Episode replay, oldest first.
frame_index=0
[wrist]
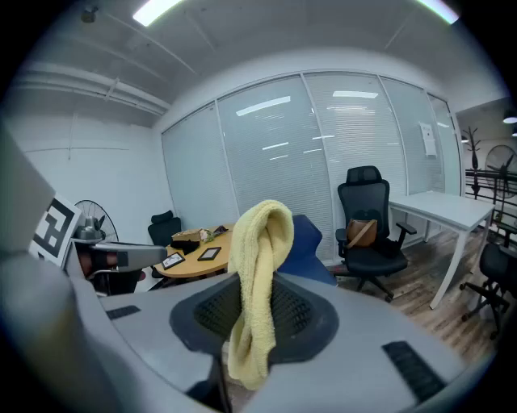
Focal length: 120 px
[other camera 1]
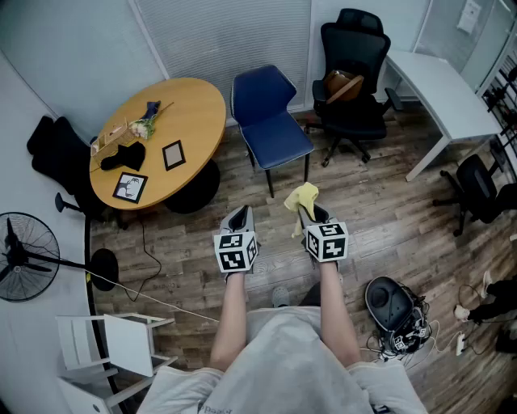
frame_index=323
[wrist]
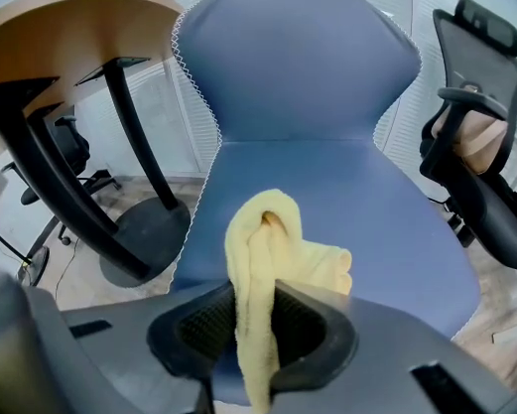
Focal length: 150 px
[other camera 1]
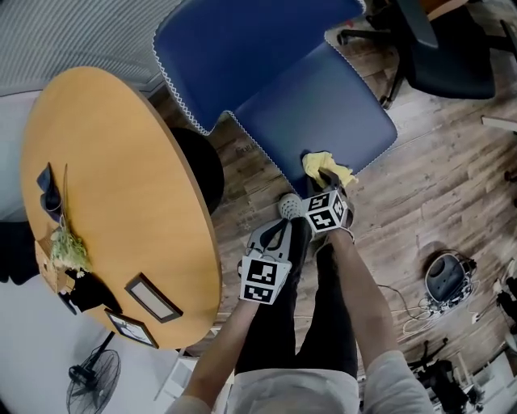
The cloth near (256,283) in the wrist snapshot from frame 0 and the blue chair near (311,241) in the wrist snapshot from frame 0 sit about 38.7 inches from each other.
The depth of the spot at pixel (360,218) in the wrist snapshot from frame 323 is 6.1 inches.
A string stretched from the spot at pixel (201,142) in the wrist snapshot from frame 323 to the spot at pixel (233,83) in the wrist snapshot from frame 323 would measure 26.7 inches.
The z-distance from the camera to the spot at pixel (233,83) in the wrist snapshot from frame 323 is 8.4 inches.
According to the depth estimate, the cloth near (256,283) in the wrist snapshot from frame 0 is 3.6 inches from the camera.
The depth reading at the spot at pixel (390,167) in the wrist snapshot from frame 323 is 8.8 inches.
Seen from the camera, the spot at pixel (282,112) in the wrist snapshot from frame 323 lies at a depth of 10.0 inches.
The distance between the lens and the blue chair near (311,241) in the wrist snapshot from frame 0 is 37.2 inches.
